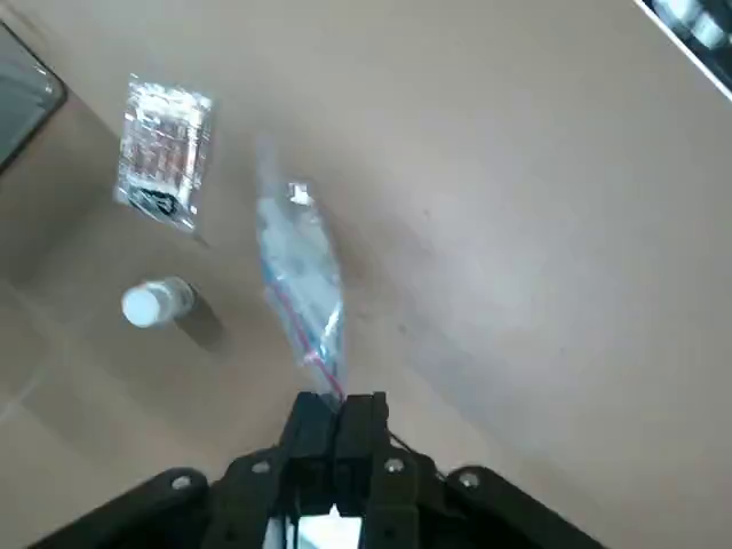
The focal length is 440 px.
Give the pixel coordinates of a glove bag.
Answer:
(300,276)

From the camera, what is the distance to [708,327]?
1.224ft

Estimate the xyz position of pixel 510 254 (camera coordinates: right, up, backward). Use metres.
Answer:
(0.120, 0.021, -0.375)

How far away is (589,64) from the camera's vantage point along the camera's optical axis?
1.162ft

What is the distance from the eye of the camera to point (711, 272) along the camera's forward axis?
36.8cm

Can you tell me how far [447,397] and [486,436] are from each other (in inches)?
1.98

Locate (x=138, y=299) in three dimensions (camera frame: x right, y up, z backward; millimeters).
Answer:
(-174, -15, -332)

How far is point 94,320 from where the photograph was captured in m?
0.40

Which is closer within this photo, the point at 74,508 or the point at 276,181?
the point at 276,181

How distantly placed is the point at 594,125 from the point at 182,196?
35.1cm

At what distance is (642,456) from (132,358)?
1.531ft

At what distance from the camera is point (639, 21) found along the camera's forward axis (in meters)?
0.35

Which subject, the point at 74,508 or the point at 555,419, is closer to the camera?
the point at 555,419

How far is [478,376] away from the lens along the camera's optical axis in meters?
0.39

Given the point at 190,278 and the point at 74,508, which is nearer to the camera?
the point at 190,278

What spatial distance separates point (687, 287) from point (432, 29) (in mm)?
303

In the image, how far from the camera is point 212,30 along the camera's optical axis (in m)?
0.36

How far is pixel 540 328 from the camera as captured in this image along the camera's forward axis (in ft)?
1.25
